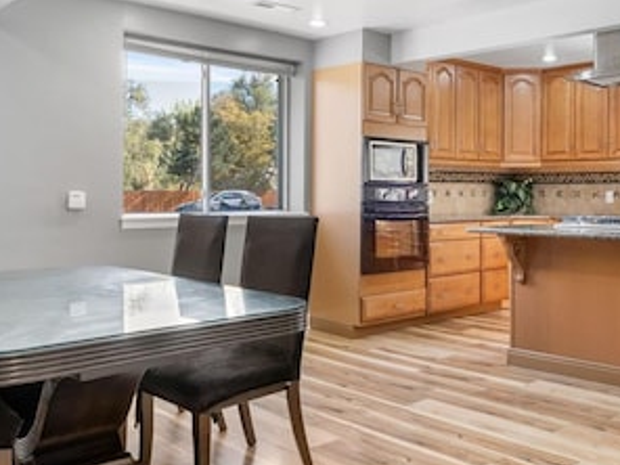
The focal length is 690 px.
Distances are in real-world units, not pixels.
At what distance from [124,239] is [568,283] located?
9.34ft

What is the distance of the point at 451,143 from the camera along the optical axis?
6089mm

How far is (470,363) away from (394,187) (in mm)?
1596

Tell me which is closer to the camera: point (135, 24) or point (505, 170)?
point (135, 24)

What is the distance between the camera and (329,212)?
550cm

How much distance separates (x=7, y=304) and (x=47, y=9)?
253 centimetres

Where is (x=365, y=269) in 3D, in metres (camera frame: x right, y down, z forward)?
(0.44, 0.27, 5.28)

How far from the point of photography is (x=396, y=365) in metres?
4.43

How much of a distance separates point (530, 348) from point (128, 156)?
2.94 m

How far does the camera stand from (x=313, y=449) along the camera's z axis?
3.01 meters

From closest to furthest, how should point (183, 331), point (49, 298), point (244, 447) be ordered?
1. point (183, 331)
2. point (49, 298)
3. point (244, 447)

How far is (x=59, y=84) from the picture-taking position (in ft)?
14.2

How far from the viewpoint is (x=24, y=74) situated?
418 cm

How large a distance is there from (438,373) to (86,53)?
9.73 ft

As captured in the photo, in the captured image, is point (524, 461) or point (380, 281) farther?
point (380, 281)

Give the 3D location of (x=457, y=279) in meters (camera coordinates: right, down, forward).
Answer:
(1.30, 0.41, 5.96)

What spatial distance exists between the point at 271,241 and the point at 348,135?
8.13 feet

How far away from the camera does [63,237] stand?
14.4 ft

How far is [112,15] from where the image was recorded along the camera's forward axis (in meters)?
4.53

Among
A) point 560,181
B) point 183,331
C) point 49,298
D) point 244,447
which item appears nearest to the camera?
point 183,331

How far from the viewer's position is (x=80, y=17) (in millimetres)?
4388

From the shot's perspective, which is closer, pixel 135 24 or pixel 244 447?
pixel 244 447

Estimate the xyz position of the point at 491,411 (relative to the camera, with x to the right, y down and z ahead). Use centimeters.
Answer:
(91, 89, 344)
